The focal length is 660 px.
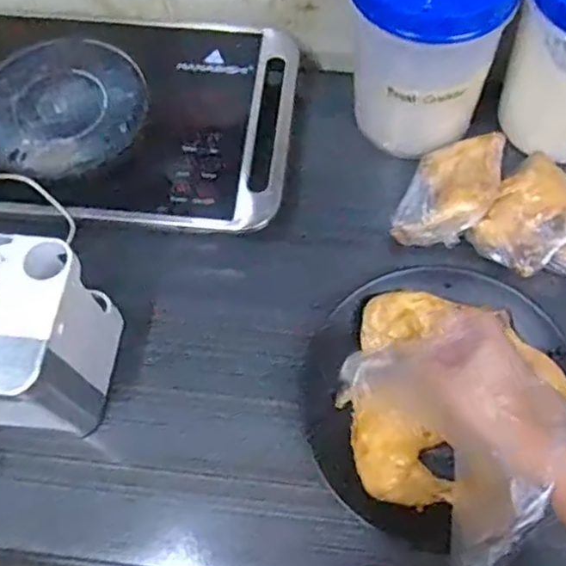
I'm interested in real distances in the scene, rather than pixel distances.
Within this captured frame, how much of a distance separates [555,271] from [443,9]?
294 mm

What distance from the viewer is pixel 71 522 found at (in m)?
0.652

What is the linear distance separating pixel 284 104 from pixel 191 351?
30.4 centimetres

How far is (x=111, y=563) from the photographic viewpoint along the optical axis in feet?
2.120

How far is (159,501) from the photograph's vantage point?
2.161ft

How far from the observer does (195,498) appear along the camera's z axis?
0.654 metres

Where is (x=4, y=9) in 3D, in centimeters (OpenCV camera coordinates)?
(-34.8, -34.6, 85.4)

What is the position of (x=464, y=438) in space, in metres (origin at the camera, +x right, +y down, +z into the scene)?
(0.143, 0.122, 0.510)

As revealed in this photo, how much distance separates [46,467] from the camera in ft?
2.172

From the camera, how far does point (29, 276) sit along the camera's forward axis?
1.893ft

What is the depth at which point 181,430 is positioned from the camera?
0.671m

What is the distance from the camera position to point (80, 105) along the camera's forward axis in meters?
0.774

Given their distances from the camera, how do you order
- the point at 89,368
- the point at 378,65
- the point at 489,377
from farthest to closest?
the point at 378,65, the point at 89,368, the point at 489,377

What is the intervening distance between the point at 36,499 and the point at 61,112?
418 mm

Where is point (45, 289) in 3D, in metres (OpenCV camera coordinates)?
(-0.195, 0.005, 0.562)

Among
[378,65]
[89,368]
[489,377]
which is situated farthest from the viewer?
[378,65]

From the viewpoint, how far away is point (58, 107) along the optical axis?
76.8cm

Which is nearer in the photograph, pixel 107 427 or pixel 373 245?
pixel 107 427

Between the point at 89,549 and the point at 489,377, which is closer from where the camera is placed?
the point at 489,377

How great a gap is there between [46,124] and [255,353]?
0.352 metres

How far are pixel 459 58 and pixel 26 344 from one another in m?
0.495

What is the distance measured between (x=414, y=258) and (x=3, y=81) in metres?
0.510

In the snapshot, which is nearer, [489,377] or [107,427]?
[489,377]
